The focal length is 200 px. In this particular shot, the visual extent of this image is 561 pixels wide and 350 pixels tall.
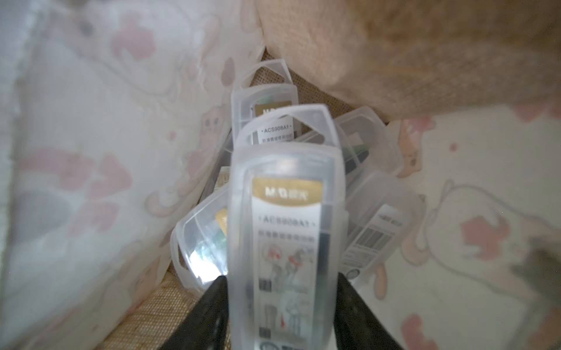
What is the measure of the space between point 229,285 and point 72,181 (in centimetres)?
6.5

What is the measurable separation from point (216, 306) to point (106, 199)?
0.198 ft

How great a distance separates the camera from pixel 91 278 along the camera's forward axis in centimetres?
8.9

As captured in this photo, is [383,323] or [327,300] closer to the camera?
[327,300]

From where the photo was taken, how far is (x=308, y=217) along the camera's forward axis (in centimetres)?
6.8

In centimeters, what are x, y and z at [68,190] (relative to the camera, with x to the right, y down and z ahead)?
(-7.1, 0.5, 6.6)

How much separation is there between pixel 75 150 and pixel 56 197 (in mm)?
16

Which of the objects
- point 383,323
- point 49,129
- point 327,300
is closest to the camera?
point 49,129

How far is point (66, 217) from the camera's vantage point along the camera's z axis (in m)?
0.07

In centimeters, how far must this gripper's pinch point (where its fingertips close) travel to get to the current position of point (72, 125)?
9.7

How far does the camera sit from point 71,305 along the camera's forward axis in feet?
0.28

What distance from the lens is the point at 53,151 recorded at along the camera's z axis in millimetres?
58

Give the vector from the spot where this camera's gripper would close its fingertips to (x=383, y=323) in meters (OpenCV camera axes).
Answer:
(0.051, 0.018, 0.001)

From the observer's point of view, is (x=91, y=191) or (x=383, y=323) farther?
(x=383, y=323)

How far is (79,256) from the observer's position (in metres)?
0.08

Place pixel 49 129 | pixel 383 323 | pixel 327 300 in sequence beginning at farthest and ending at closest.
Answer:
pixel 383 323, pixel 327 300, pixel 49 129

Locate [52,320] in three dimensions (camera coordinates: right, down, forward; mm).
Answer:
(-93, 56, 80)

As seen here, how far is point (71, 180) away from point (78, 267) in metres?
0.04

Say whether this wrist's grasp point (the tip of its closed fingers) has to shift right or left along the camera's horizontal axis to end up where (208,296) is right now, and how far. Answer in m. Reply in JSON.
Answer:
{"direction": "left", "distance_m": 0.029}

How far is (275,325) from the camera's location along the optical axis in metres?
0.08

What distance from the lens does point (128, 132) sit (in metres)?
0.08

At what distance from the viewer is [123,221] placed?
0.302ft

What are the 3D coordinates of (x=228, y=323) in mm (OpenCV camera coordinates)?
(-22, 60, 85)

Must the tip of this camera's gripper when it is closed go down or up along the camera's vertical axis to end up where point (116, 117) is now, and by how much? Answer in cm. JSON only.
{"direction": "up", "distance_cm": 6.9}

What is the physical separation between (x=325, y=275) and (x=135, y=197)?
91mm

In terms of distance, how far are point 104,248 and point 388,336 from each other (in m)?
0.12

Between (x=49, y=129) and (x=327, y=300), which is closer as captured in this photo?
(x=49, y=129)
